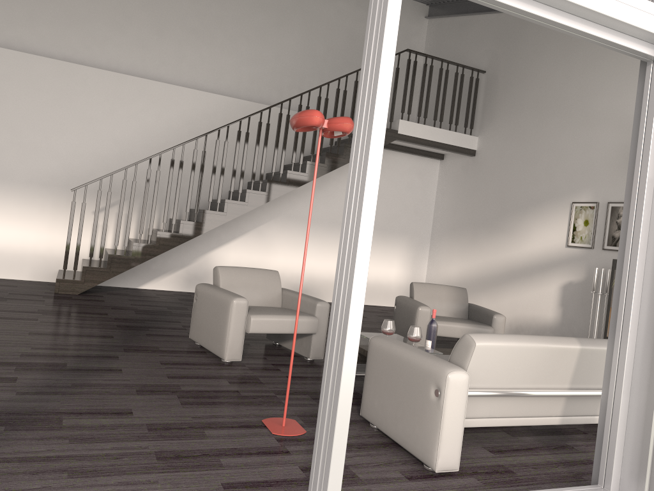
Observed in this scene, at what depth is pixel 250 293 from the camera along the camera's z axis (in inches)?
205

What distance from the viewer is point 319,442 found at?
2104 millimetres

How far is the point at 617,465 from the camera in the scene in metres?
2.71

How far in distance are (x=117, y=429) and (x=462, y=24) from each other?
30.1 ft

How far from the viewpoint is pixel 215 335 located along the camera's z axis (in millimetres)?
4620

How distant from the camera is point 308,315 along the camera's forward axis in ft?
15.9

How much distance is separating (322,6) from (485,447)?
874 centimetres

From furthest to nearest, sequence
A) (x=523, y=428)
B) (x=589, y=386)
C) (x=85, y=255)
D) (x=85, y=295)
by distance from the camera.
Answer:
(x=85, y=255) → (x=85, y=295) → (x=523, y=428) → (x=589, y=386)

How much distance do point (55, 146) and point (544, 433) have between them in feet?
22.7

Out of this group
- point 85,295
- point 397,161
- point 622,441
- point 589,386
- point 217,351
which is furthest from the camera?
point 397,161

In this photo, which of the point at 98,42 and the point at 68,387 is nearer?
the point at 68,387

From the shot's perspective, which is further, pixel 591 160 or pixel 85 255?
pixel 85 255

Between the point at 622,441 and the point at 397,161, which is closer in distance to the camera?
the point at 622,441

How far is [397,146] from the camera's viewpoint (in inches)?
382

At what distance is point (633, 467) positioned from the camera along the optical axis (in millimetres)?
2663

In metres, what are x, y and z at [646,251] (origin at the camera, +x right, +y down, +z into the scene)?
(1.55, 0.14, 2.74)

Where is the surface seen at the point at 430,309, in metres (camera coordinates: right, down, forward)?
(1.03, 0.85, 5.60)

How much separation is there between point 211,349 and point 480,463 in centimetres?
243

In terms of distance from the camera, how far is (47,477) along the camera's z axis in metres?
2.31

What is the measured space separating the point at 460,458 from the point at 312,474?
1.04 m

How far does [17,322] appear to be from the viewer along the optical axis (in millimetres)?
5028

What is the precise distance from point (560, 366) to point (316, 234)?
634 centimetres

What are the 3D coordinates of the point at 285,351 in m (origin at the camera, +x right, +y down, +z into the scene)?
(-0.38, 1.18, 5.23)
